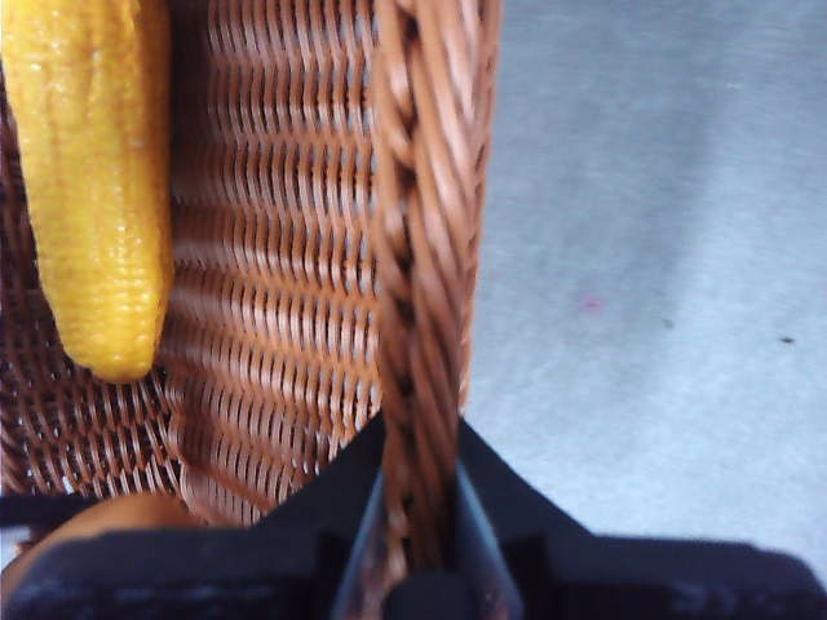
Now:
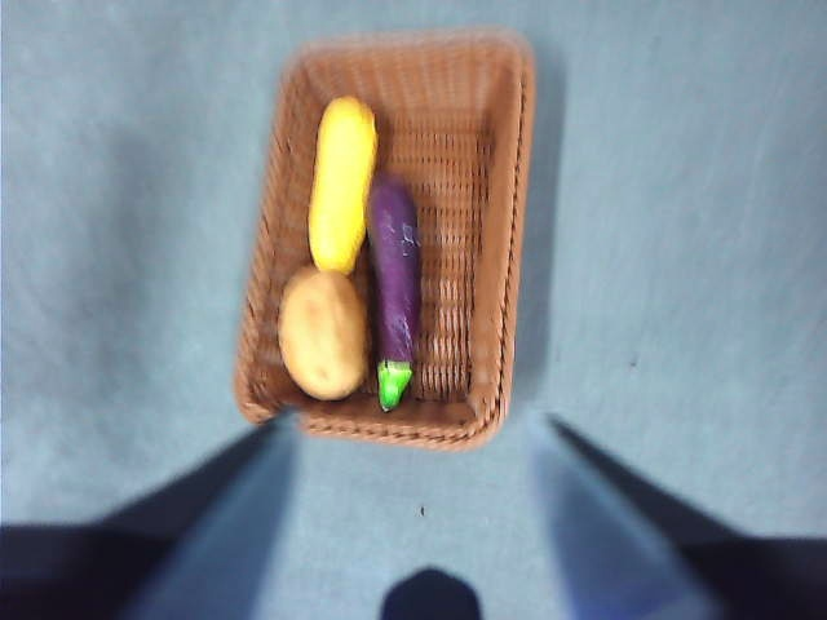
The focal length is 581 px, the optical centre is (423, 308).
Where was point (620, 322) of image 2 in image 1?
[781, 281]
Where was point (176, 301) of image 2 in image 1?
hidden
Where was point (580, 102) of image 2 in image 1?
out of view
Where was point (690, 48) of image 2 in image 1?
out of view
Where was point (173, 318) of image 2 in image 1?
hidden
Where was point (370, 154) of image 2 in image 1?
out of view
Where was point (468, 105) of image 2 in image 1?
out of view
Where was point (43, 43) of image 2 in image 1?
out of view
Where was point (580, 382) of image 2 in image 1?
[701, 367]
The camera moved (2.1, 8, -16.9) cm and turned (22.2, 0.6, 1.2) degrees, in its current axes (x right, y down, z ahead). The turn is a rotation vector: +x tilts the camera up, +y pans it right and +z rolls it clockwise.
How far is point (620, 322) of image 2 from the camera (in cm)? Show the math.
In image 1: (781, 281)
Lens distortion: small
Without the rotation = (781, 281) rotated by (-22.2, -0.6, -1.2) degrees = (794, 505)
Disparity in y = 505 - 322 = 183 px
Pixels from centre = 505 - 308 = 197 px
Depth = (focal length * move down - pixels from centre * move ahead) / disparity = (581 * 8 - 197 * (-16.9)) / 183 = (4648 - (-3329.3)) / 183 = 7977.3 / 183 = 43.6 cm
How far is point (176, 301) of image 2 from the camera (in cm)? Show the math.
In image 1: hidden, so can't triangulate
Estimated depth: about 50.8 cm
